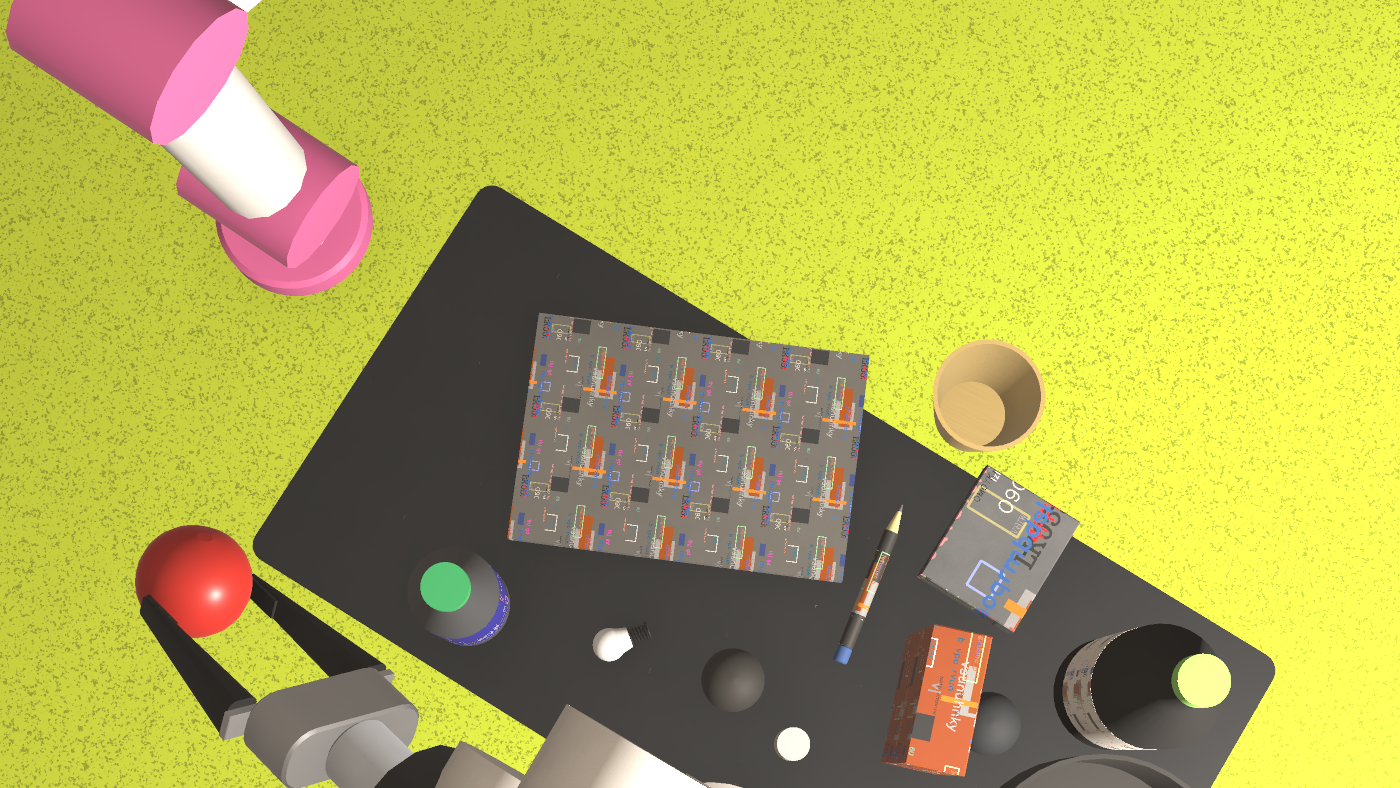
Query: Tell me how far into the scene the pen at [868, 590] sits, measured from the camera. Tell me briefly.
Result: It's roughly 1.66 m from the lens.
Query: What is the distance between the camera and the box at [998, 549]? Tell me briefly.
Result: 1.65 m or so.
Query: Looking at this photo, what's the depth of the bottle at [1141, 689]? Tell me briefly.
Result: It's roughly 1.44 m from the lens.
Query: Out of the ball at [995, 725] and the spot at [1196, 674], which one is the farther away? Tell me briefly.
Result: The farther one is the ball at [995, 725].
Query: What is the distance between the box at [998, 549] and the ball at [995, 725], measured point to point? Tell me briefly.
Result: Estimated: 0.12 m.
